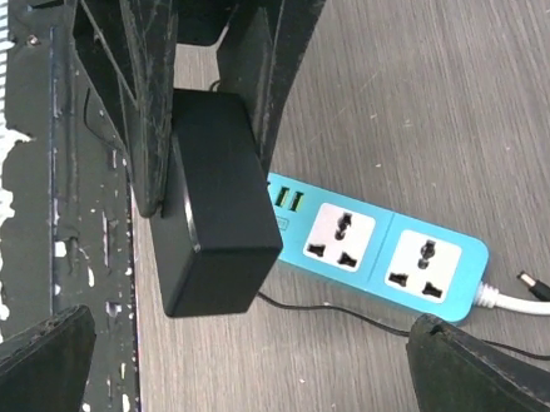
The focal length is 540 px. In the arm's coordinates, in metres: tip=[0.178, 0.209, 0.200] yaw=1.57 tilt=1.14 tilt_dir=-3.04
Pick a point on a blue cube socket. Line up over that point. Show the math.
Blue cube socket: pixel (411, 262)
Going straight down, the gripper lands at: (315, 365)
Error right in the image ≈ 0.058 m
Error up in the image ≈ 0.053 m
Image right, in the arm's axes = (cos(yaw), sin(yaw)) = (cos(1.57), sin(1.57)) = (0.001, 1.000)
Image up, in the arm's axes = (-sin(yaw), cos(yaw)) = (-1.000, 0.001)
Move = error right × image right + error up × image up = 0.058 × (0.001, 1.000) + 0.053 × (-1.000, 0.001) = (-0.053, 0.058) m
Target = tip + move = (0.178, 0.209) + (-0.053, 0.058) = (0.125, 0.267) m
Distance to move = √((-0.053)² + 0.058²) = 0.079 m
Lined up before the move (within 0.02 m)? 0.079 ≥ 0.02, so no
